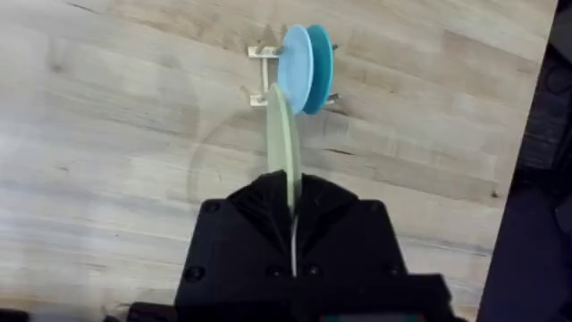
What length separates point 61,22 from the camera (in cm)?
41.7

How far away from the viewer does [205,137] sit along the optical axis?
1.542 ft

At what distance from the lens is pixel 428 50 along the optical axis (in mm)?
538

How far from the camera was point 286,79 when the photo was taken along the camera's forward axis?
456mm

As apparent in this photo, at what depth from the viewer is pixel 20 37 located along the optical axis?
40.9 cm

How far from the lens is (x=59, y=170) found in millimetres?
431

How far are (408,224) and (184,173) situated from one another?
0.376m

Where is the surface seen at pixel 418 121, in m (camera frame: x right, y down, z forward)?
(0.215, -0.059, 0.546)

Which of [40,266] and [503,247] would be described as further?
[503,247]

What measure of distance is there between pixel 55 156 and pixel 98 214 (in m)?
0.093

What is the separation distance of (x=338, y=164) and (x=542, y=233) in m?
0.992

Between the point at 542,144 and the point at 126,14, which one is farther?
the point at 542,144

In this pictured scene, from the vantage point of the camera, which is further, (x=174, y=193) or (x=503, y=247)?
(x=503, y=247)

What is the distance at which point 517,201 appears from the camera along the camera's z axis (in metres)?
1.069

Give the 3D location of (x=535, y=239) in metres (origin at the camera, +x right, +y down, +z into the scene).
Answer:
(0.822, 0.278, 1.091)

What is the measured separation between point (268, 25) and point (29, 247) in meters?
0.443

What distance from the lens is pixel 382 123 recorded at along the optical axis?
531 millimetres

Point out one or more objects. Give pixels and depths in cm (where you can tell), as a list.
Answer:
- dish rack (258,53): 46.0 cm
- blue plates (304,55): 39.2 cm
- cream plate (283,142)
